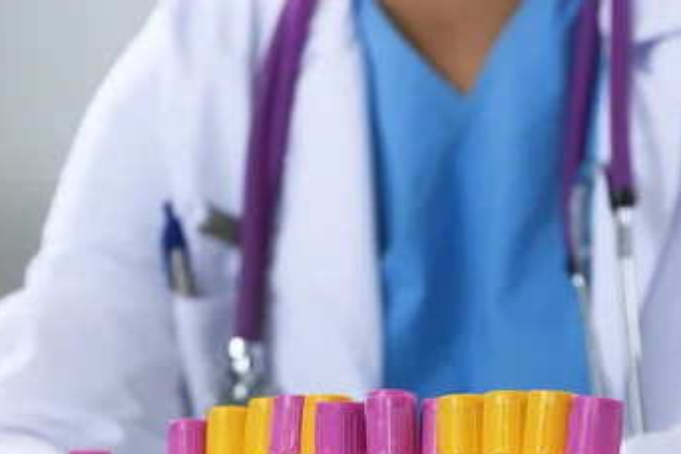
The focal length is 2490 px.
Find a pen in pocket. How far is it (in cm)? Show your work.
Location: (178, 255)
Edges: (168, 204), (184, 295)
Size in the image = sqrt((184 - 168)**2 + (295 - 204)**2) = 92 px
Actual size ~ 5.6 cm
Distance from the camera = focal length * actual size / size in the image = 2490 * 5.6 / 92 = 151.6 cm
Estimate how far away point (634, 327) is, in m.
1.409
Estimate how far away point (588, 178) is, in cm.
145.2
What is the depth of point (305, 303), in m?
1.500
